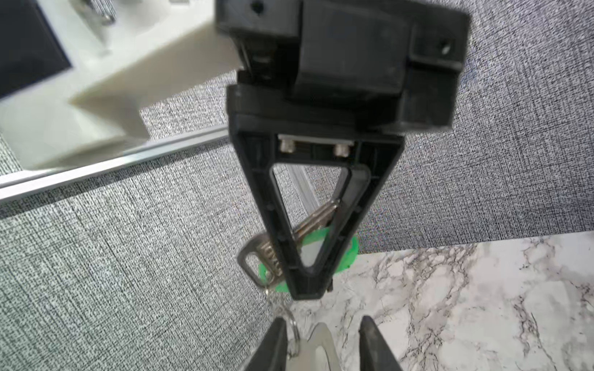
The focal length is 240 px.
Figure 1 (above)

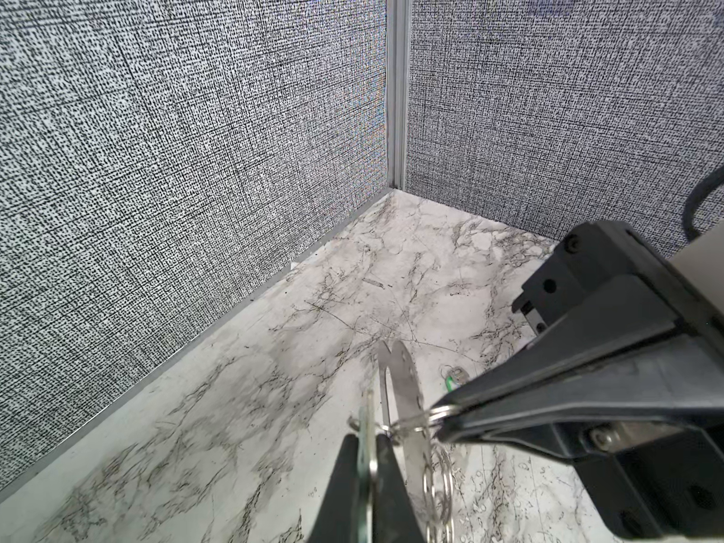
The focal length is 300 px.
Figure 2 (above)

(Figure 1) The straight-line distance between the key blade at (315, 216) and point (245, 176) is 41 mm.
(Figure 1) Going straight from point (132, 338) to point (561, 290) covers 707 mm.
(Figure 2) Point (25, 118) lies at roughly 289 mm from the camera.
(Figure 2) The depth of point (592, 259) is 122 mm.
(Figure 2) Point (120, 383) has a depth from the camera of 431 mm.
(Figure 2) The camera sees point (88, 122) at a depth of 323 mm.
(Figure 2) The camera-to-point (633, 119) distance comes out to 493 mm.
